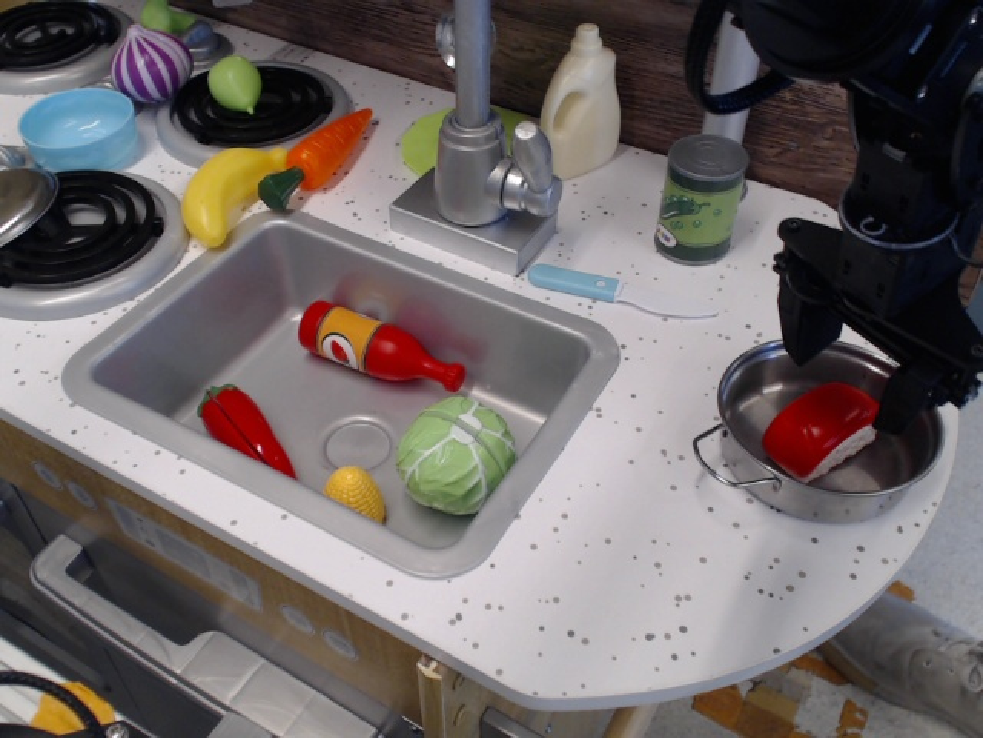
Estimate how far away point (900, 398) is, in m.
0.379
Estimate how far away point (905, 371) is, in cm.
36.9
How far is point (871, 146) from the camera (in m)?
0.319
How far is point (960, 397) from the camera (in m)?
0.362
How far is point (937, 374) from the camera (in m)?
0.362
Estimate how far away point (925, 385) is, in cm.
36.2
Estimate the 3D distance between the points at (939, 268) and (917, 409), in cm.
5.7
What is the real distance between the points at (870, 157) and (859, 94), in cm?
2.3
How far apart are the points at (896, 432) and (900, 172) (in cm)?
12.9
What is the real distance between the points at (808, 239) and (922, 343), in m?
0.062
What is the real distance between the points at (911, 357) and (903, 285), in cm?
3.8
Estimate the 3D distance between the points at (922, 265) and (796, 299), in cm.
6.3
